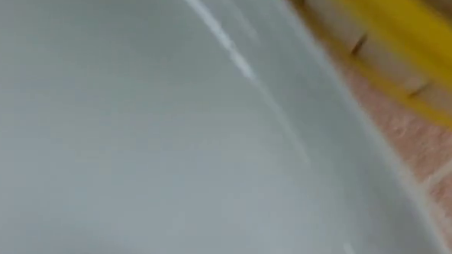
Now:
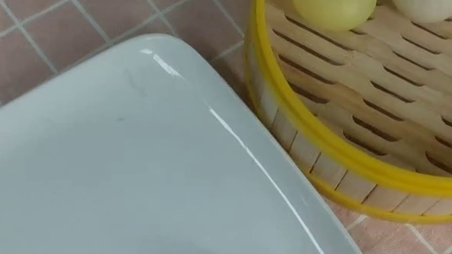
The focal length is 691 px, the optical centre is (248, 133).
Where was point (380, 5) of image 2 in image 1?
out of view
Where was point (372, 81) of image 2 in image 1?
out of view
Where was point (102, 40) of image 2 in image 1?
out of view
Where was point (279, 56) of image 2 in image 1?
out of view
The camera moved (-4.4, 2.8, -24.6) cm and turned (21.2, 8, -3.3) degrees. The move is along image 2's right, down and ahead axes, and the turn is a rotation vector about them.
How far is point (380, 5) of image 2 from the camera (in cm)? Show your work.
In image 1: out of view, so can't triangulate
Depth ≈ 48.2 cm
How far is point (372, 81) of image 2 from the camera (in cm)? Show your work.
In image 1: out of view, so can't triangulate
Depth ≈ 45.6 cm
